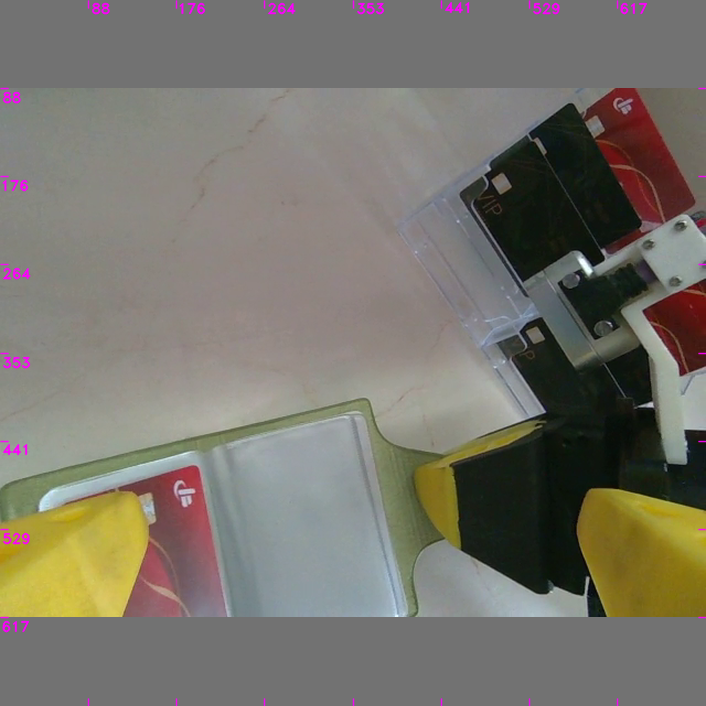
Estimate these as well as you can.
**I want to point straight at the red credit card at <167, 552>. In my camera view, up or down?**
Down

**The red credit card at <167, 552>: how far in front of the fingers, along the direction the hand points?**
Approximately 0.050 metres

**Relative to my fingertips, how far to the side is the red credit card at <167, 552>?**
Left: 0.076 metres

